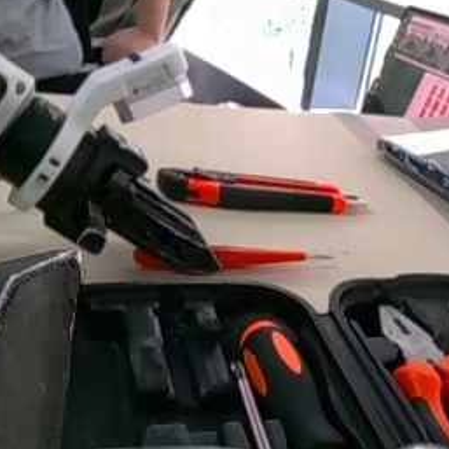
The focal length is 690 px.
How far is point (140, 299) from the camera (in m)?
0.334
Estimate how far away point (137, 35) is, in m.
1.321
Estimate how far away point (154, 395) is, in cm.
28.8
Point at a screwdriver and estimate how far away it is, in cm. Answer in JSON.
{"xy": [280, 378], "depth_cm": 29.5}
